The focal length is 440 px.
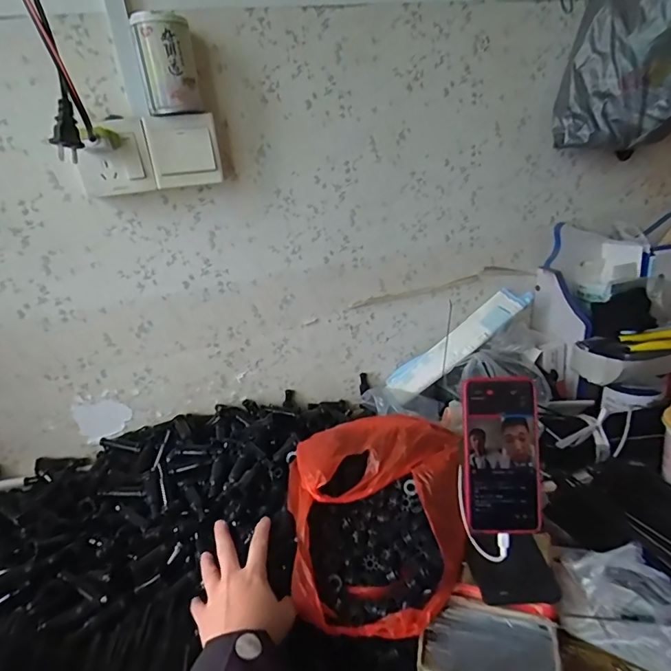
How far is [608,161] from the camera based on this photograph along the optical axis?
827mm

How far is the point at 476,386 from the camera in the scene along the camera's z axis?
48.3 cm

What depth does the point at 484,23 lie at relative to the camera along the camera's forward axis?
0.675 metres

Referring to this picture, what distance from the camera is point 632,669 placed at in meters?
0.429

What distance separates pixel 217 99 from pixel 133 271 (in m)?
0.269

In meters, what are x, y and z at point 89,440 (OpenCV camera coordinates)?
(-0.400, 0.170, 0.712)

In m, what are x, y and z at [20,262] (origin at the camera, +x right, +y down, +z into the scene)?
(-0.428, -0.099, 0.597)

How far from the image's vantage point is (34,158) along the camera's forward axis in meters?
0.563

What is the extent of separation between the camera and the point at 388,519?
53.5cm

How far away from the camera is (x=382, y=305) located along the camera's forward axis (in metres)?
0.797

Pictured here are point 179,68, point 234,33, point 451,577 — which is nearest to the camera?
point 451,577

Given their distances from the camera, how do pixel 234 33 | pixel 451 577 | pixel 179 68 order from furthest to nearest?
pixel 234 33
pixel 179 68
pixel 451 577

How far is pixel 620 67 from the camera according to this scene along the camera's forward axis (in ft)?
2.184

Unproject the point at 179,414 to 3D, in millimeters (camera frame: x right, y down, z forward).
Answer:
(-256, 130, 720)

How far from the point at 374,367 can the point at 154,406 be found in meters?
0.393

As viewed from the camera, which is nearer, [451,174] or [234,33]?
[234,33]

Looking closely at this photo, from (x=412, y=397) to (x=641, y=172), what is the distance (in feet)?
2.075

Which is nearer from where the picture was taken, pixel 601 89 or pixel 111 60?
pixel 111 60

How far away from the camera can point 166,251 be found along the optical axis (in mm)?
648

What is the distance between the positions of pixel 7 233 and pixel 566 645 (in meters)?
0.826

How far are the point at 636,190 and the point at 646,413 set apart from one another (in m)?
0.447

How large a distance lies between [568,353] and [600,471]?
0.870 feet

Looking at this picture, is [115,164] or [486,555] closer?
[486,555]
